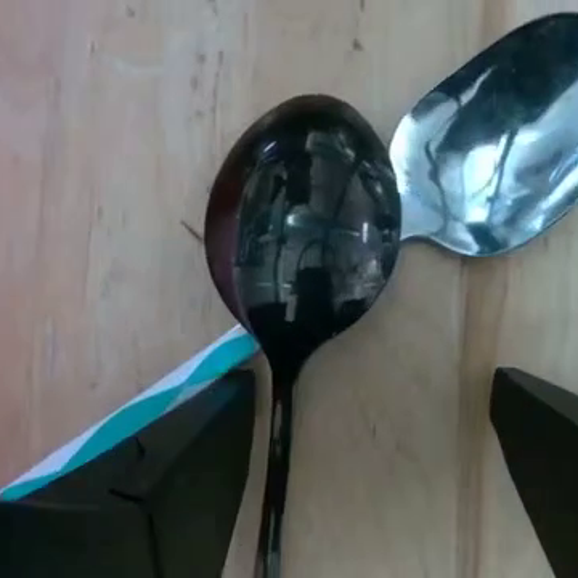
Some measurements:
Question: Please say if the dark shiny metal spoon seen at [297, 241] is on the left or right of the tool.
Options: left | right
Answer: left

